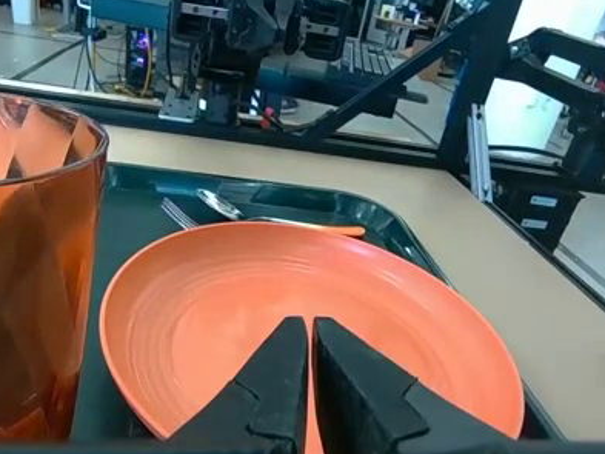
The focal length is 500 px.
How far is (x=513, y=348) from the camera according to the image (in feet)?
1.301

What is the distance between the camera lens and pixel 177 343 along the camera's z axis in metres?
0.297

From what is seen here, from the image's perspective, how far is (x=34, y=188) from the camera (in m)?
0.130

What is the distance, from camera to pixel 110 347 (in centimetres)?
24.5

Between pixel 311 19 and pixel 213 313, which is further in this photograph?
pixel 311 19

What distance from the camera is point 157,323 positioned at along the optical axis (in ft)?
0.991

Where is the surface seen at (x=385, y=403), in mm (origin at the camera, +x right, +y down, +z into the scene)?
(11, 24, 67)

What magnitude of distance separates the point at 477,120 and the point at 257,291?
0.515m

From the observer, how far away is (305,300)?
37.1 centimetres

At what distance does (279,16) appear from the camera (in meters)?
0.514

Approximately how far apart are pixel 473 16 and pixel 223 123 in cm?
36.9

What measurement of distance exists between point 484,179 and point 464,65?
0.166 m

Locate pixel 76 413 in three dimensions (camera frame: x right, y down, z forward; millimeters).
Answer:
(-119, 97, 247)

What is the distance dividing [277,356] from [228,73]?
25.59 inches

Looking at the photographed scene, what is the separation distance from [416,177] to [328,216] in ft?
0.785

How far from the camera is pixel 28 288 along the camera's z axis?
0.471 feet

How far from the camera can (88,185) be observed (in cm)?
14.8

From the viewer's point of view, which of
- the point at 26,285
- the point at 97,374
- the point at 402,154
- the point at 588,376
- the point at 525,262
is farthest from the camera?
the point at 402,154

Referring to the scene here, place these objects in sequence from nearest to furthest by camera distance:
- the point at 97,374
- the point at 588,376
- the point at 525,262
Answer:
the point at 97,374
the point at 588,376
the point at 525,262

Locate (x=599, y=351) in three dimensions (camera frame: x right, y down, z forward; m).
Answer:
(0.242, 0.102, 0.419)

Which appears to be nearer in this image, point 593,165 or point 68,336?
point 68,336

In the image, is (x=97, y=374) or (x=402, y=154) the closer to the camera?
(x=97, y=374)

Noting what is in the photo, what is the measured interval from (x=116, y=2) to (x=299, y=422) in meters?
1.164
